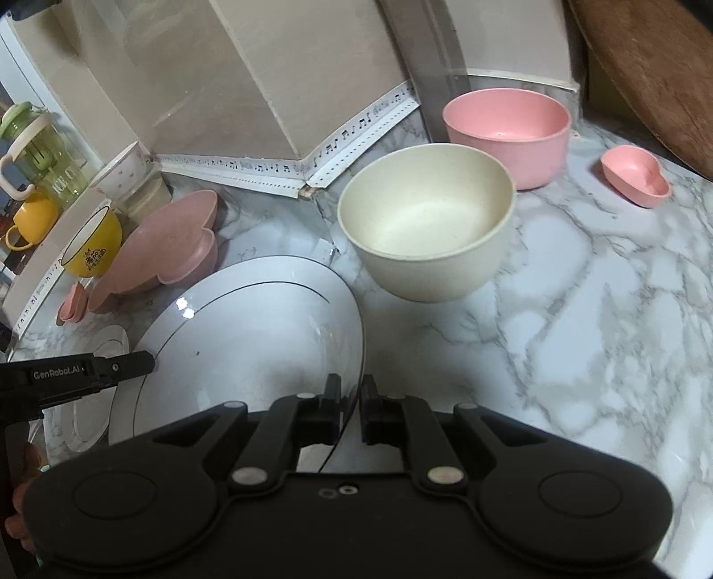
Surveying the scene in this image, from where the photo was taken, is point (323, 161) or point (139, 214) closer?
point (323, 161)

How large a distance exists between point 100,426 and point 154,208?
1.207 feet

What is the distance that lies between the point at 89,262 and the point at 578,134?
67.3cm

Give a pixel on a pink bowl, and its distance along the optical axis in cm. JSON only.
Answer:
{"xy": [508, 132], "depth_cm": 27.0}

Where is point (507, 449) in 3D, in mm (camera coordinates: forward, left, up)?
(62, -35, -32)

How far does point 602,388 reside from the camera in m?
0.142

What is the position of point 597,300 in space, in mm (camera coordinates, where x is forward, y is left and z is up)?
(170, -159, 1)

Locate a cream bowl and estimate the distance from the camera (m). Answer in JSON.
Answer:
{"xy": [424, 223], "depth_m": 0.254}

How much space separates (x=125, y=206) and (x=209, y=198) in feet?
0.715

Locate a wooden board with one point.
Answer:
[654,67]

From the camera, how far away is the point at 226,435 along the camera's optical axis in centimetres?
7.3

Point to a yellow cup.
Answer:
(31,220)

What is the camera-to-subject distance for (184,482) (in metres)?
0.050

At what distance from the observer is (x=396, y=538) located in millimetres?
42

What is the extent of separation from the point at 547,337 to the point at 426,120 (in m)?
0.232

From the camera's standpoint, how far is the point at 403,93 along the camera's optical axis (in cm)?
27.4

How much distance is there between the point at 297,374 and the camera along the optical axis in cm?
19.3

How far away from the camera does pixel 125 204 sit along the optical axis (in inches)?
17.53

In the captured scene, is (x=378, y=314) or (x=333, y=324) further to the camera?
(x=378, y=314)

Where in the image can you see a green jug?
[39,151]

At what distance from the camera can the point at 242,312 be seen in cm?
22.5
